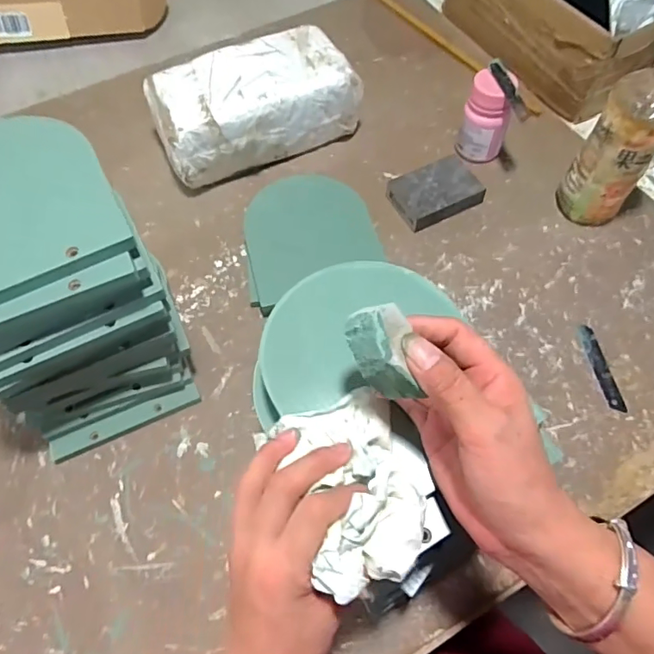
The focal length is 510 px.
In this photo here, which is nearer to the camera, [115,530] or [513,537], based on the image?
[513,537]

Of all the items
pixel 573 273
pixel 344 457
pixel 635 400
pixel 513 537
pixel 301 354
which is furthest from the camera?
pixel 573 273

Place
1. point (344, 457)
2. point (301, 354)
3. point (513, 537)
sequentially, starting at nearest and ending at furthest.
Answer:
point (513, 537) < point (344, 457) < point (301, 354)

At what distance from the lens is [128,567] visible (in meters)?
0.45

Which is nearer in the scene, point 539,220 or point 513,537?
point 513,537

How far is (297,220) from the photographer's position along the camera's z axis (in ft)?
1.91

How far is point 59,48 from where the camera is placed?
31.88 inches

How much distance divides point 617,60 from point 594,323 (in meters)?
0.36

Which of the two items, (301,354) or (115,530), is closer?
(301,354)

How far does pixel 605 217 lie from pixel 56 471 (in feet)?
2.16

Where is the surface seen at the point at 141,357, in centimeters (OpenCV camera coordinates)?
(-16.5, 2.7, 45.3)

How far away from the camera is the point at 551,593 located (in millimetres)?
262

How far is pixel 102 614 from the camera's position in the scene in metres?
0.43

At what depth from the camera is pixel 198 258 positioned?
24.09 inches

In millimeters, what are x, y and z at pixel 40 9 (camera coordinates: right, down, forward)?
(-438, -484, 778)

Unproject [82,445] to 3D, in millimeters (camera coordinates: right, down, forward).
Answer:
(-237, 115, 492)

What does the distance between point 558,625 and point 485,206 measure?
1.607 feet

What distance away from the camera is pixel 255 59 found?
0.61 meters

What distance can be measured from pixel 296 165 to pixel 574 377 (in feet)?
1.41

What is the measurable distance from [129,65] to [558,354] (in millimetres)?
745

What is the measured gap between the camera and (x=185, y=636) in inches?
16.81

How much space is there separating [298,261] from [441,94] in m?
0.37

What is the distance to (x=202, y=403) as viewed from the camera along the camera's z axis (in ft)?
1.70
